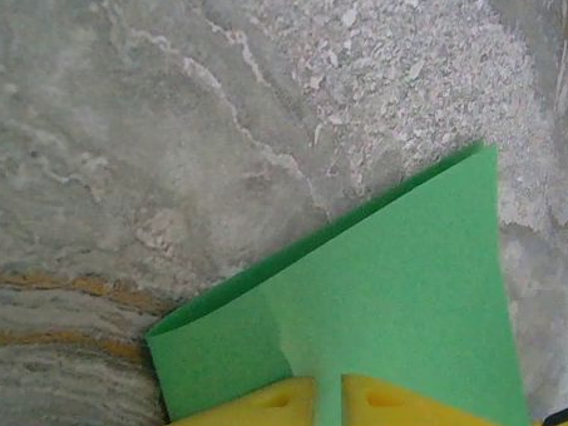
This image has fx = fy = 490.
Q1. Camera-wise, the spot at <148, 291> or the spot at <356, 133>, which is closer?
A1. The spot at <148, 291>, I think.

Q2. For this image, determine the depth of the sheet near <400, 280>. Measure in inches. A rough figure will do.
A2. Looks like 4 inches.

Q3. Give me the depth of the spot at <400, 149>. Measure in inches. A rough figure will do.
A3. 4 inches.

